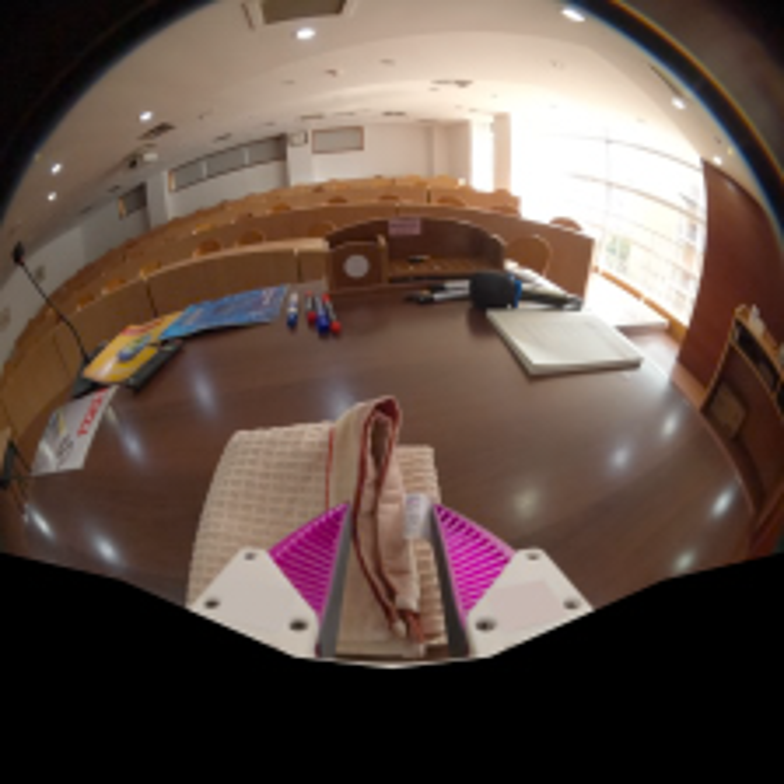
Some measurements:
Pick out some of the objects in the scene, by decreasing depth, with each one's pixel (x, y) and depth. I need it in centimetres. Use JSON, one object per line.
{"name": "wooden chair", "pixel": [211, 246], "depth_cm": 262.6}
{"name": "wooden chair", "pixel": [320, 229], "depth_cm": 249.3}
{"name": "wooden chair", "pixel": [533, 253], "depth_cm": 183.4}
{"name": "blue booklet", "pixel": [246, 306], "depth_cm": 59.2}
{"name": "black microphone", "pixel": [484, 288], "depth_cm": 53.6}
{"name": "white notebook", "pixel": [551, 341], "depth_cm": 44.1}

